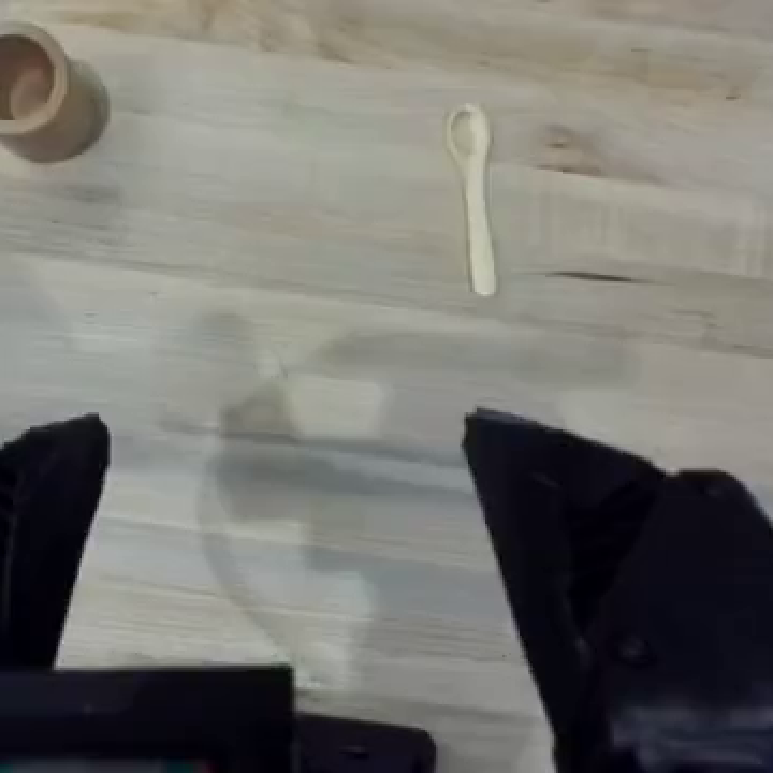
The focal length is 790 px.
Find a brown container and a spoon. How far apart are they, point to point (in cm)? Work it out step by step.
Brown container: pixel (35, 97), depth ≈ 44.0 cm
Spoon: pixel (469, 125), depth ≈ 45.8 cm
Difference in the image plane ≈ 24.7 cm
Depth difference = 45.8 - 44.0 = 1.8 cm
Straight-line distance = √(difference in the image plane² + depth difference²) = √(24.7² + 1.8²) = 24.8 cm
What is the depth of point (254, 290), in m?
0.46
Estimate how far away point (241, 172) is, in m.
0.46
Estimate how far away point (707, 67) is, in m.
0.46
